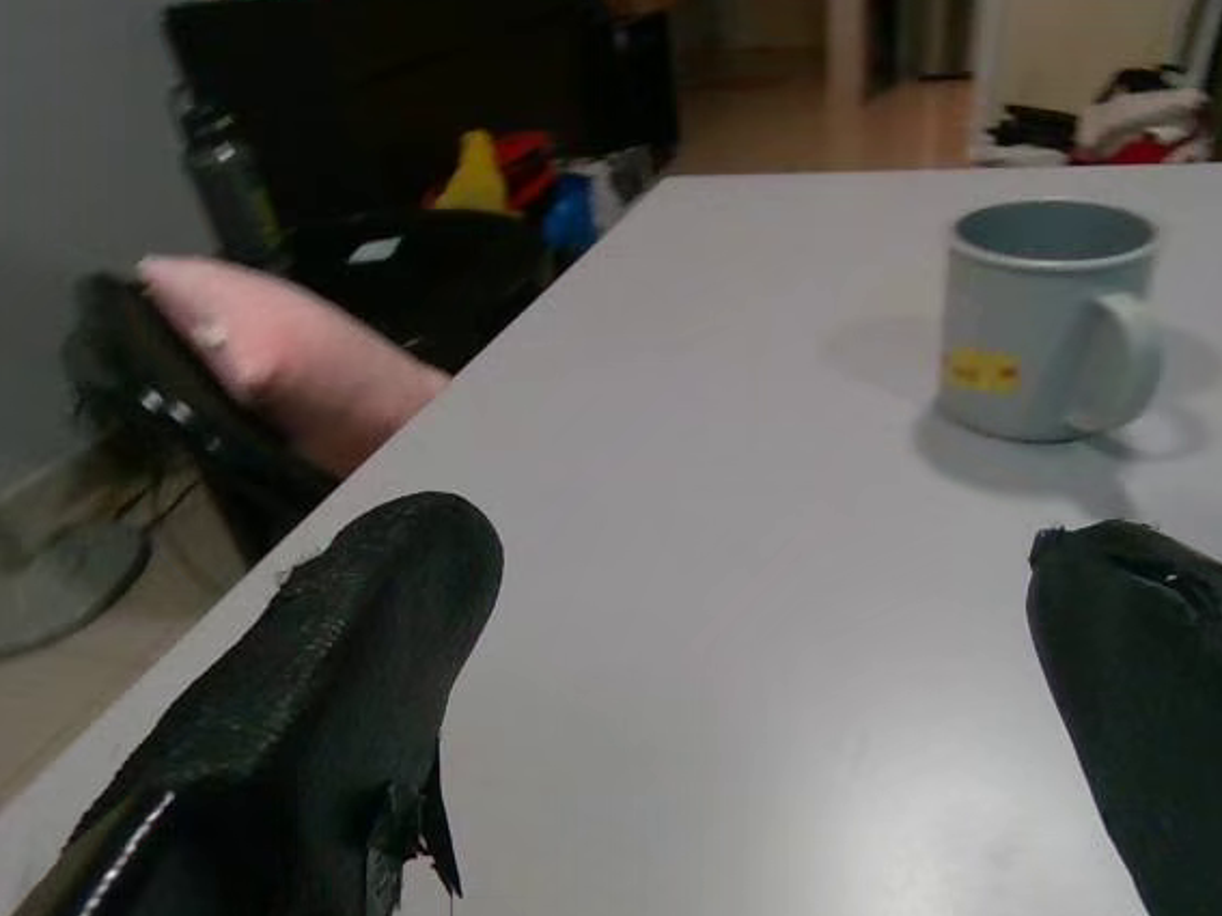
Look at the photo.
How much is the width of the mug (metres)? Return JSON.
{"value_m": 0.078}
